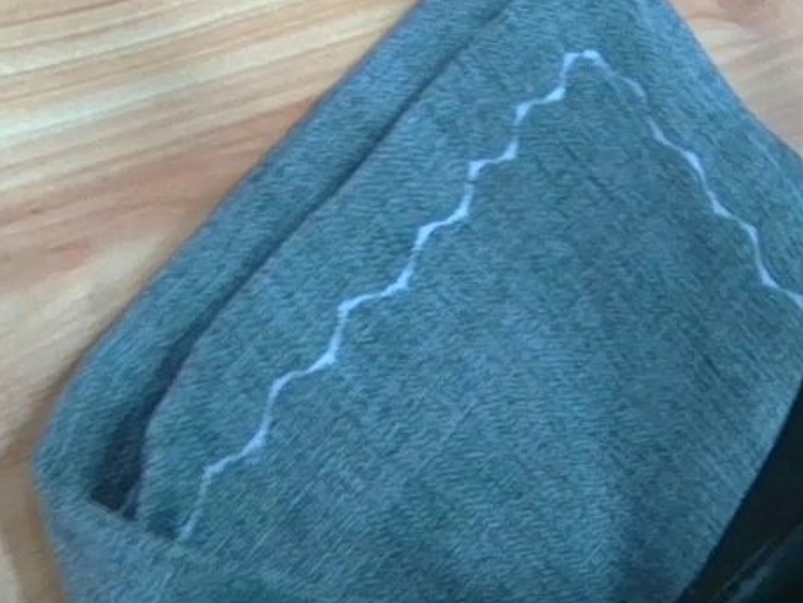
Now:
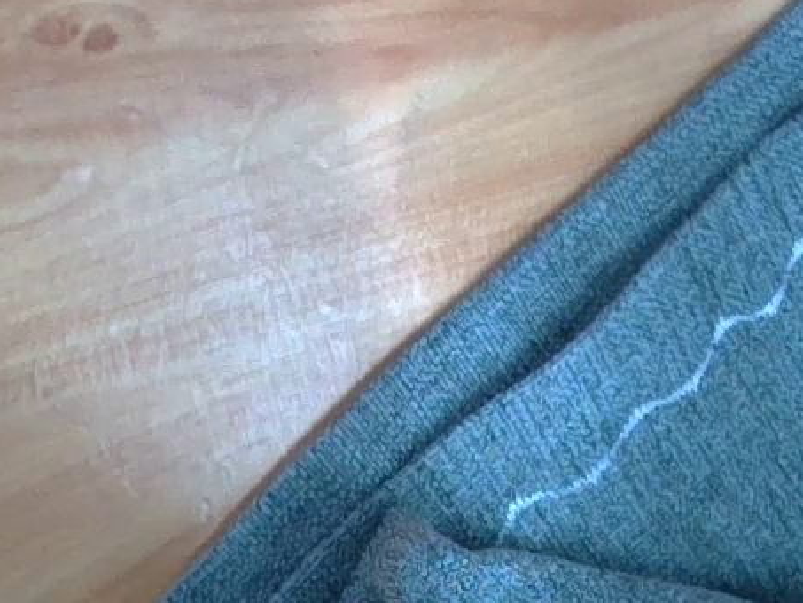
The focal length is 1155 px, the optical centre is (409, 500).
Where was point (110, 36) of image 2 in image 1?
out of view
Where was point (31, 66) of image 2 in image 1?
out of view
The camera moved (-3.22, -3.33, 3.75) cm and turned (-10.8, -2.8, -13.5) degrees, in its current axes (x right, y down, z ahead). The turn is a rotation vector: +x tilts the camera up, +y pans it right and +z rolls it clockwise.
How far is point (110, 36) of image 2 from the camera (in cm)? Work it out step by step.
Match in image 1: out of view, so can't triangulate
Estimated depth ≈ 14.1 cm
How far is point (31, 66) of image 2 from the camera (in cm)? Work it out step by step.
Match in image 1: out of view, so can't triangulate
Estimated depth ≈ 13.8 cm
